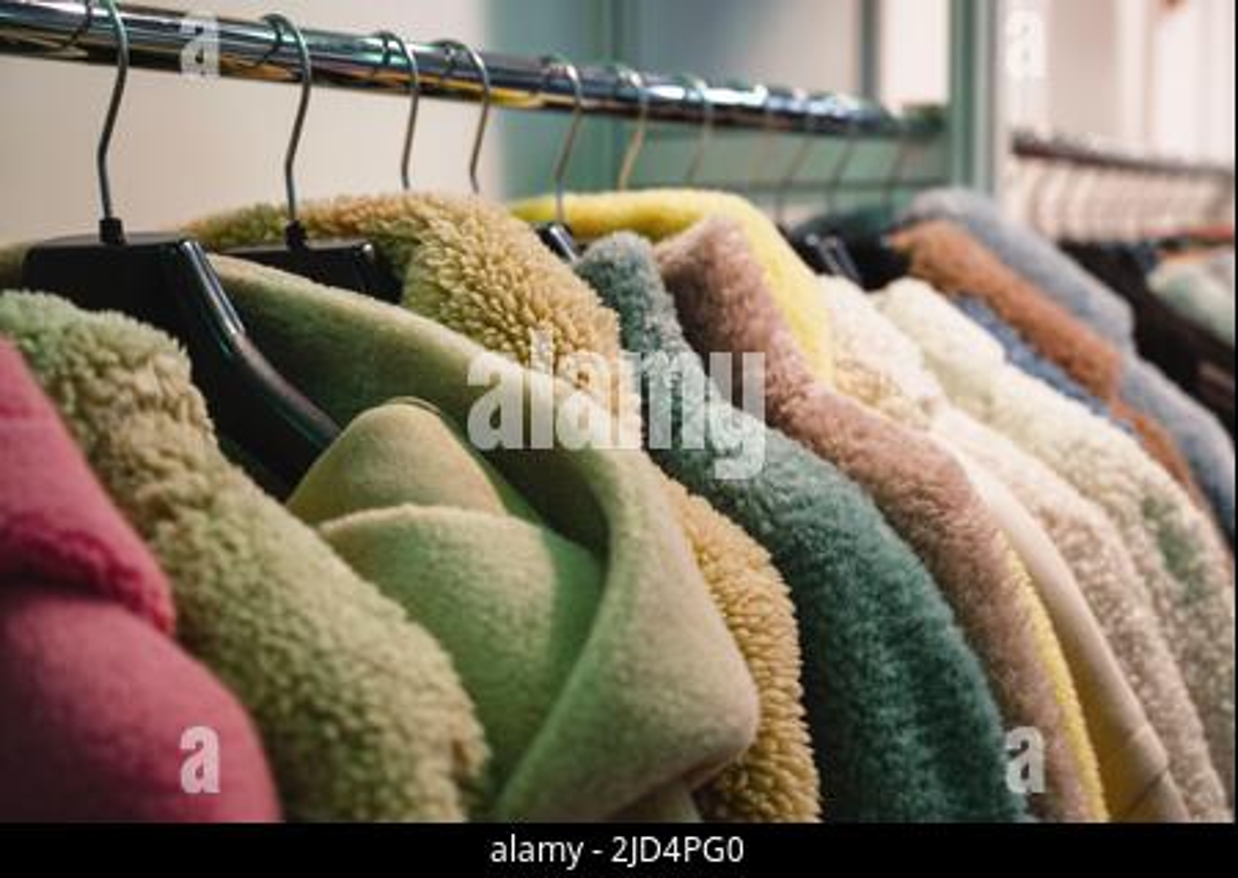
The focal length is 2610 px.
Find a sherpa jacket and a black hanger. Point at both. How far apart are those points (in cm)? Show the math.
Sherpa jacket: pixel (565, 345), depth ~ 129.2 cm
Black hanger: pixel (295, 238), depth ~ 139.5 cm
Gap in the image plane ~ 15.9 cm
Depth gap = 139.5 - 129.2 = 10.3 cm
Straight-line distance = sqrt(gap in the image plane**2 + depth gap**2) = sqrt(15.9**2 + 10.3**2) = 18.9 cm
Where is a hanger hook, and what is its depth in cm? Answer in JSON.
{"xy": [301, 114], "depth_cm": 147.1}
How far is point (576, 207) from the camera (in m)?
1.670
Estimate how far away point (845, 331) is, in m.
1.622
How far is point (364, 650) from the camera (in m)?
1.029
